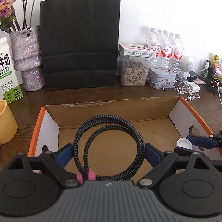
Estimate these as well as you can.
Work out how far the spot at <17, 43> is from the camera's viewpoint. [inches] 11.1 inches
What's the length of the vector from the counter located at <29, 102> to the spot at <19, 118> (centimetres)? 7.6 centimetres
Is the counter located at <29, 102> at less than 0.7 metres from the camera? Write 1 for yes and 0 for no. 1
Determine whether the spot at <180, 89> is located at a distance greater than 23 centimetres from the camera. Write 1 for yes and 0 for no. 1
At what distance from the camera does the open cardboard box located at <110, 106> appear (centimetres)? 27.2 centimetres
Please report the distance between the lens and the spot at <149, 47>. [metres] 0.448 metres
